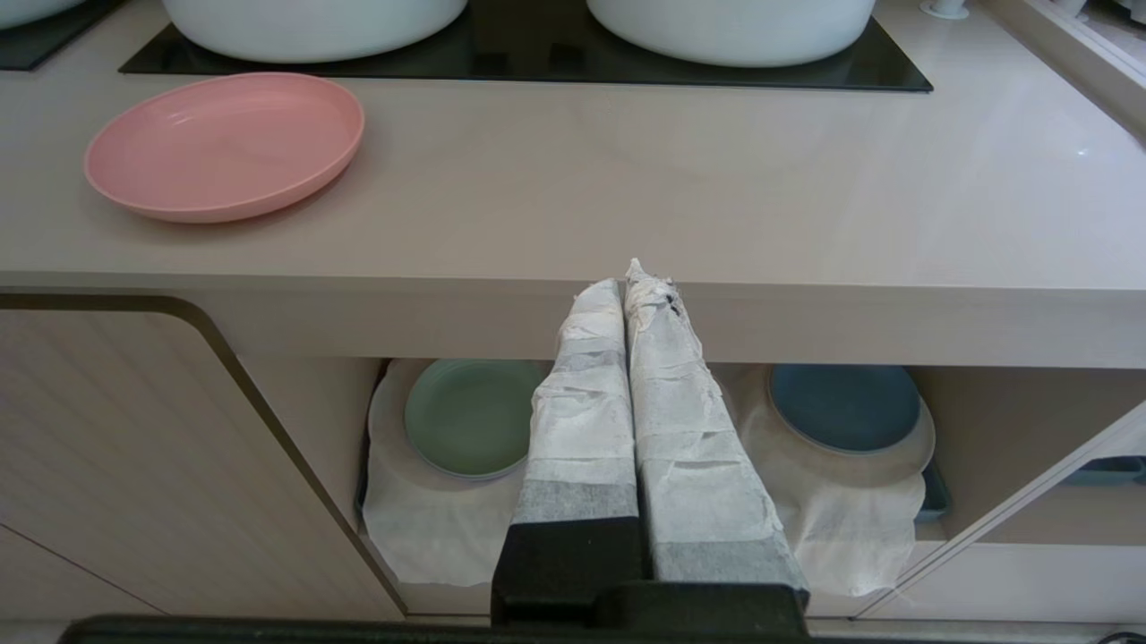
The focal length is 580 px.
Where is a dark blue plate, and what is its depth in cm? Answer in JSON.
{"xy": [845, 408], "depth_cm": 82.8}
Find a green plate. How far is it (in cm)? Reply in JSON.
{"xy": [471, 416], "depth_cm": 81.1}
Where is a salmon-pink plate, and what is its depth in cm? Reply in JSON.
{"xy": [224, 146], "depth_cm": 47.2}
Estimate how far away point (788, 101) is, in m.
0.556
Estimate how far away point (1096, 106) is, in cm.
57.2
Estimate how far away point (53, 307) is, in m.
0.404
